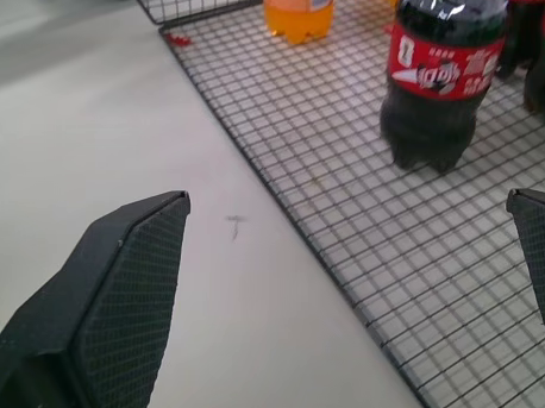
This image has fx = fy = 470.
> Is the spot at [289, 6] nearer to the point the photo was taken from than the spot at [458, 32]? (yes/no)
no
> Along the viewing direction, how far away is the spot at [319, 85] (millimeters)? A rough figure will do. Don't use digits.
three hundred seventy-six millimetres
> I want to know how far the spot at [14, 86] is from the camera. Measure in millimeters. A rough figure will do. Don't use digits.
three hundred ninety-two millimetres
> How do the spot at [217, 129] and the spot at [438, 212] compare, which is closer to the camera?
the spot at [438, 212]
> Can you tell how far the spot at [431, 0] is from the camera (millimeters)? A rough figure will do. Don't use digits.
two hundred twenty-nine millimetres
> Now find how far the spot at [217, 129] is from the spot at [289, 6]. Measure in millimeters. A rough figure will do. Don't use digits.
one hundred thirty millimetres
